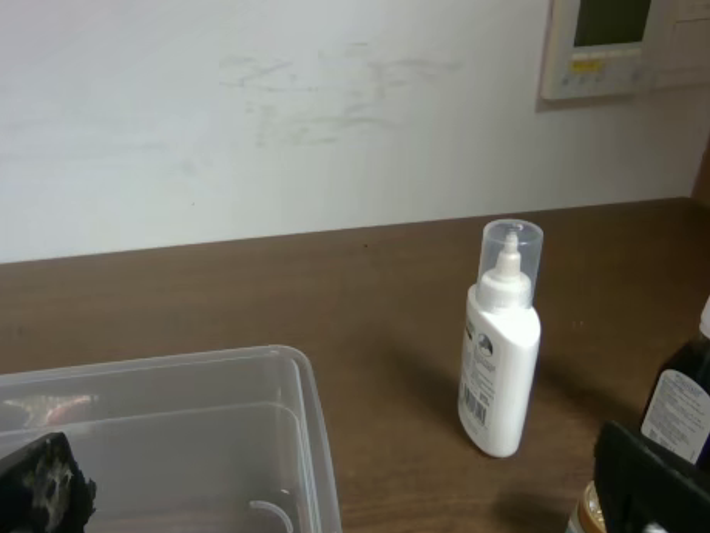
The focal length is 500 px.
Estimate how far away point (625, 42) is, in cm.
55.2
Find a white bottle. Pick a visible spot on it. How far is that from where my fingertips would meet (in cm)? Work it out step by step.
Where the fingertips would meet: at (312, 460), depth ≈ 9.5 cm
White bottle: at (500, 339), depth ≈ 26.8 cm
Ahead = object depth - fingertip depth = 26.8 - 9.5 = 17.3 cm
Right of the fingertips ≈ 10.1 cm
Down from the fingertips ≈ -0.1 cm
Distance = sqrt(ahead^2 + right^2 + down^2) = sqrt(17.3^2 + 10.1^2 + (-0.1)^2) = 20.0 cm
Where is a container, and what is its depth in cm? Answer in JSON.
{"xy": [192, 430], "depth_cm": 27.5}
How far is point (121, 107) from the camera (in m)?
0.551
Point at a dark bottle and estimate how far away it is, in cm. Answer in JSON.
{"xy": [704, 417], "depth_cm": 25.7}
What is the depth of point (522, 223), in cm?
27.8
